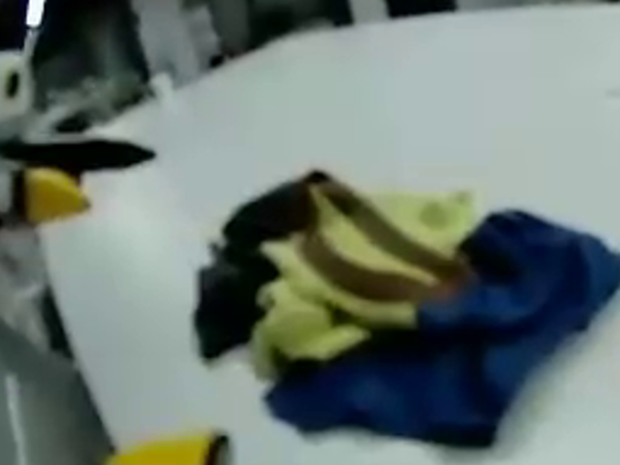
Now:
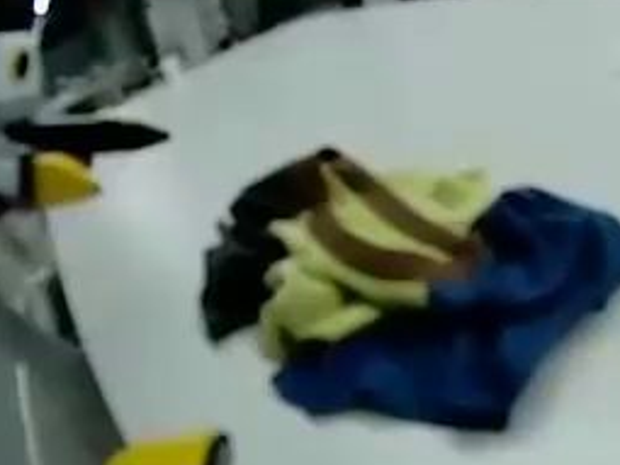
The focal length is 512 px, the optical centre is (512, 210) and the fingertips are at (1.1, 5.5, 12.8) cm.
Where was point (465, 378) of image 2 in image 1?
[453, 396]
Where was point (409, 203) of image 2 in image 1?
[397, 225]
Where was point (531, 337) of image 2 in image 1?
[516, 356]
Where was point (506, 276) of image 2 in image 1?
[492, 297]
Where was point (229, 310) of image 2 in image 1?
[222, 329]
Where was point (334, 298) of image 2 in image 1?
[325, 318]
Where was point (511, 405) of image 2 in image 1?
[498, 422]
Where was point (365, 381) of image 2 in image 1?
[356, 399]
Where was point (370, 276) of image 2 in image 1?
[360, 297]
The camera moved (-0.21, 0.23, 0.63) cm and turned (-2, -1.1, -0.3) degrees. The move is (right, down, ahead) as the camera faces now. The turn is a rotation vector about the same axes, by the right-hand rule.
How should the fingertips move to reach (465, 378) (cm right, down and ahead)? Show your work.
Same point in image 1: (453, 396)
Lens distortion: small
Corrected for the turn = (453, 396) rotated by (2, 1.1, 0.3) degrees = (463, 375)
Disparity in y = 375 − 378 = -3 px, too small to triangulate
Depth by eye ≈ 21.5 cm
Right of the camera ≈ -2.1 cm
Down from the camera ≈ 7.3 cm
Offset = (right, down, depth) − fingertips = (-2.1, 7.3, 21.5) − (1.1, 5.5, 12.8) = (-3.2, 1.8, 8.7) cm
Between the fingers? no
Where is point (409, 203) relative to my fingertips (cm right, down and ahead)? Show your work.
Same point in image 1: (397, 225)
Lens distortion: small
Corrected for the turn = (397, 225) rotated by (2, 1.1, 0.3) degrees = (407, 207)
Disparity in y = 207 − 203 = 4 px, too small to triangulate
Depth by eye ≈ 29.4 cm
Right of the camera = (x − centre x) × depth ÷ focal length = (409 − 512) × 29.4 ÷ 512 = -5.9 cm
Down from the camera = (y − centre y) × depth ÷ focal length = (203 − 210) × 29.4 ÷ 512 = -0.4 cm
Offset = (right, down, depth) − fingertips = (-5.9, -0.4, 29.4) − (1.1, 5.5, 12.8) = (-7.0, -5.9, 16.6) cm
Between the fingers? no
